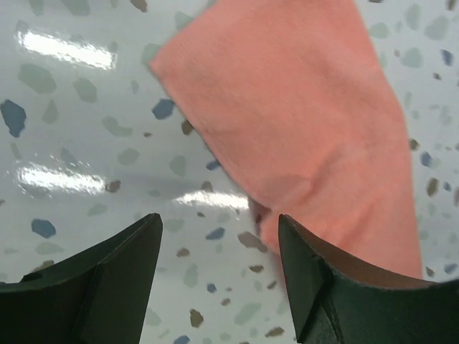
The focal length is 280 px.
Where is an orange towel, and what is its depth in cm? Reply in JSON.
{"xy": [277, 80], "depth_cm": 20.7}
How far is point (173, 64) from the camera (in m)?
0.18
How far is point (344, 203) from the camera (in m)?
0.25
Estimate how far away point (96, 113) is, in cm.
17.9
